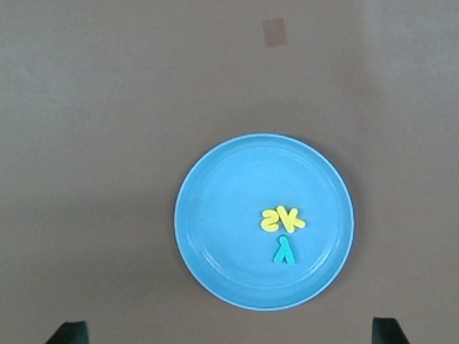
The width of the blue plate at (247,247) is 197 millimeters.
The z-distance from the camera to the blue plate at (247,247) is 548 millimeters.
